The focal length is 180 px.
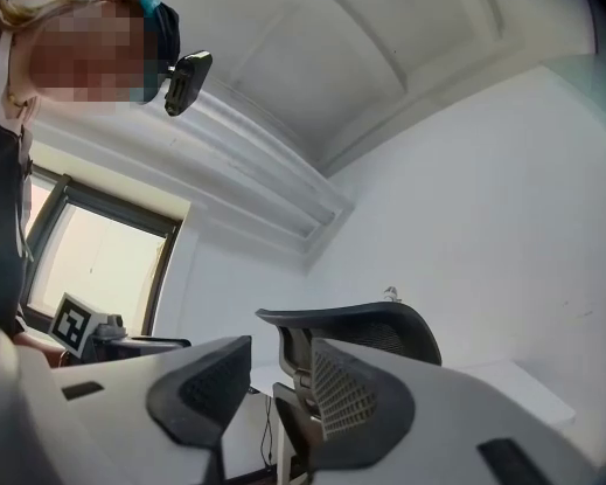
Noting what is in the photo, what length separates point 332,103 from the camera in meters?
1.734

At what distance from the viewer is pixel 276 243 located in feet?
4.622

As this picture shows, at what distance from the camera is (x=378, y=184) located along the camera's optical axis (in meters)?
1.286

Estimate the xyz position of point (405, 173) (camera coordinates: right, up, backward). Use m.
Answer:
(0.729, 0.491, -1.143)

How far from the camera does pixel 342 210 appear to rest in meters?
1.451

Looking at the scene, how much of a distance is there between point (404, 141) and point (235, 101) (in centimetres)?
160.9

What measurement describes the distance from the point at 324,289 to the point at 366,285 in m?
0.345

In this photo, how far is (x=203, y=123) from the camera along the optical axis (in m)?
0.739

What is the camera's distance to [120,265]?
763 mm

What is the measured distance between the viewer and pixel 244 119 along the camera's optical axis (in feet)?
2.530

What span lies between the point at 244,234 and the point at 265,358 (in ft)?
2.792

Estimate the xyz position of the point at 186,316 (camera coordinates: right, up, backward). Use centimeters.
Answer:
(-59.3, -37.2, -73.9)

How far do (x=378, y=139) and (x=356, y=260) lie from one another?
1.180 meters

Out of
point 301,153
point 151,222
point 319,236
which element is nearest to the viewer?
point 151,222

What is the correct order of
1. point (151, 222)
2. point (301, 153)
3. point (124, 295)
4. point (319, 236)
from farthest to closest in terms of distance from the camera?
point (301, 153)
point (319, 236)
point (151, 222)
point (124, 295)

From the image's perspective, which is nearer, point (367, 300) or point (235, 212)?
point (367, 300)

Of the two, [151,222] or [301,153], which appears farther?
[301,153]

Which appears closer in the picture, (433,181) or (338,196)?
(433,181)

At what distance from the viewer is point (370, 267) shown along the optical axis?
1113 millimetres

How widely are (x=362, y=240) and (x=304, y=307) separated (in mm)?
687

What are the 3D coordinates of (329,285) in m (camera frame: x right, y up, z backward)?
(0.203, -0.320, -1.287)

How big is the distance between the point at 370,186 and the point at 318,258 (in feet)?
2.364

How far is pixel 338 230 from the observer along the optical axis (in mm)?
1432
